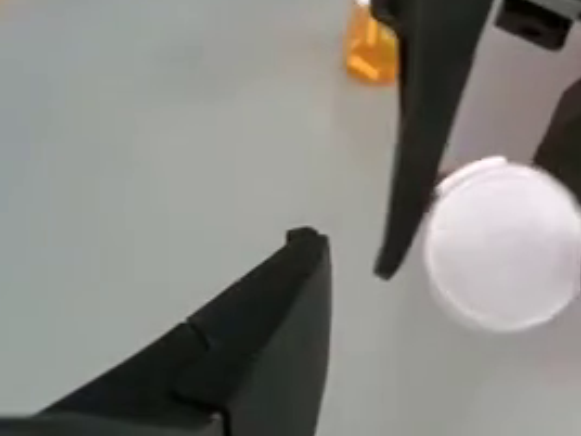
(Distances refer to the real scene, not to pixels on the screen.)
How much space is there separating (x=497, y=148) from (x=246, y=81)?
144 mm

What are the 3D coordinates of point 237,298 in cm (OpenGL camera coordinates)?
(-0.6, -0.9, -8.6)

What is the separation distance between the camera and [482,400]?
0.322 meters

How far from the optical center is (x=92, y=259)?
0.344 metres

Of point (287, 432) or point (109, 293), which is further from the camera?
point (109, 293)

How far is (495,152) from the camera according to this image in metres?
0.380

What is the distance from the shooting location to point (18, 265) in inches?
13.45

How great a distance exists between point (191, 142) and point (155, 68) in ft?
0.168

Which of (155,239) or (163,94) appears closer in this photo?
(155,239)

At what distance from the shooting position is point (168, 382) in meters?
0.068

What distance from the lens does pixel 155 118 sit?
1.244 feet

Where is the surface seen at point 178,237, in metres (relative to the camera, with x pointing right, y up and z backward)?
(-0.051, -0.008, -0.351)

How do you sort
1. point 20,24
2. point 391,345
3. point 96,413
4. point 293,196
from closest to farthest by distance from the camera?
1. point 96,413
2. point 391,345
3. point 293,196
4. point 20,24

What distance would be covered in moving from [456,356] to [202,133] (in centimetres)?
17.0

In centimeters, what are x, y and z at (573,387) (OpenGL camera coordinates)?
(13.4, -8.0, -32.6)

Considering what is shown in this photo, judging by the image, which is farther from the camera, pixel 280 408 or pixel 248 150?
pixel 248 150

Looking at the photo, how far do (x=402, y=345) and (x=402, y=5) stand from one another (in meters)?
0.205

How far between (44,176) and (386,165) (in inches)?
6.62

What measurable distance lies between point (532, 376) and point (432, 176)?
0.208 metres

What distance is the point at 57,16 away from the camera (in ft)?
1.328

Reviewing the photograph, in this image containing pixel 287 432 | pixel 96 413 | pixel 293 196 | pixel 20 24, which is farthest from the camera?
pixel 20 24

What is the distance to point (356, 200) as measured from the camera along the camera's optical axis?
1.193 ft

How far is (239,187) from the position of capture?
36.4cm
